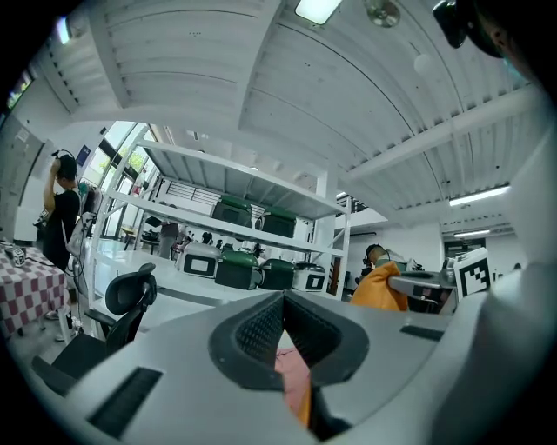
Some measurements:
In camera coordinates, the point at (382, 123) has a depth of 107.7 cm.
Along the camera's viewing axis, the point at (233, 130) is 143.0 cm out.
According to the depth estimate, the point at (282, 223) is 103.5 cm from the camera.
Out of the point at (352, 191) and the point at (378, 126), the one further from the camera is the point at (352, 191).
